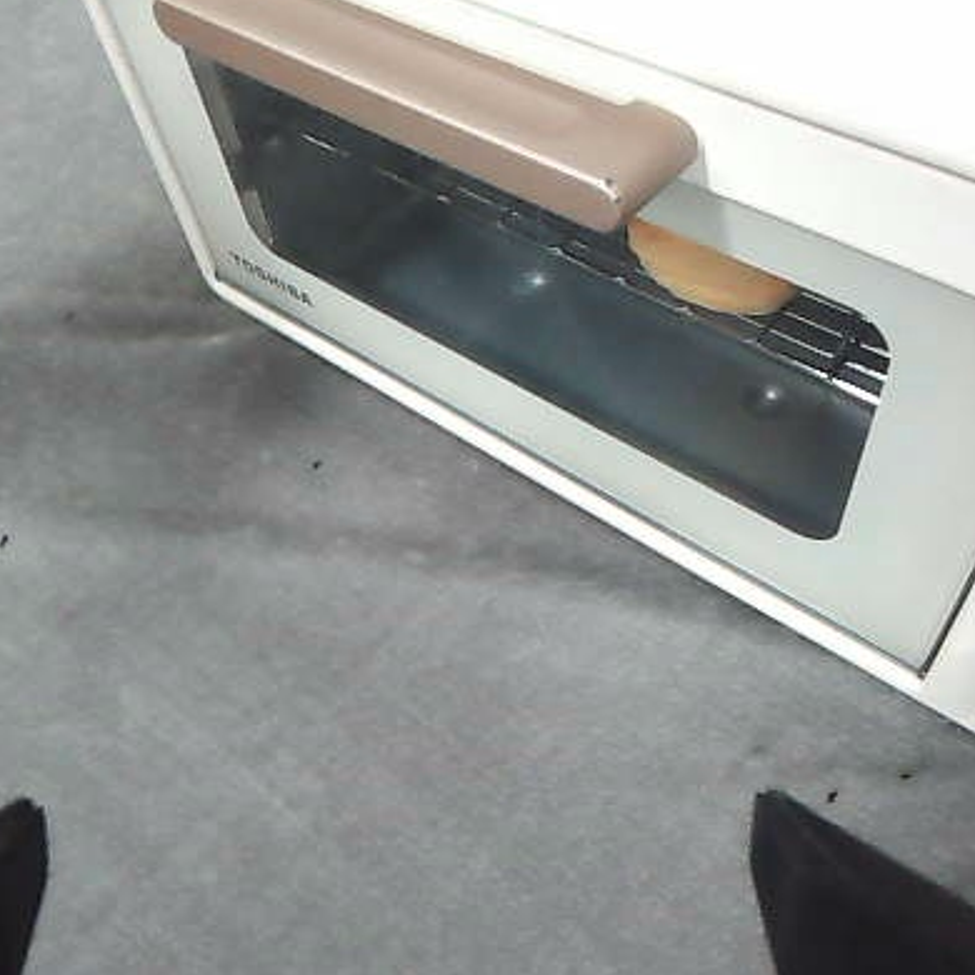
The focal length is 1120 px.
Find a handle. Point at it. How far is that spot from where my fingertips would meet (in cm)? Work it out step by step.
Where the fingertips would meet: at (406, 832), depth ≈ 12.3 cm
Handle: at (591, 158), depth ≈ 21.3 cm
Forward = object depth - fingertip depth = 21.3 - 12.3 = 9.0 cm
Right of the fingertips ≈ 3.6 cm
Down from the fingertips ≈ -10.6 cm
Distance = sqrt(forward^2 + right^2 + down^2) = sqrt(9.0^2 + 3.6^2 + (-10.6)^2) = 14.4 cm
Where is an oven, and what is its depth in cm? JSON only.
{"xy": [668, 226], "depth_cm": 24.7}
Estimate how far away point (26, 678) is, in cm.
40.6
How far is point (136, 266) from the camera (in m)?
0.511
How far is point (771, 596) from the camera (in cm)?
33.9
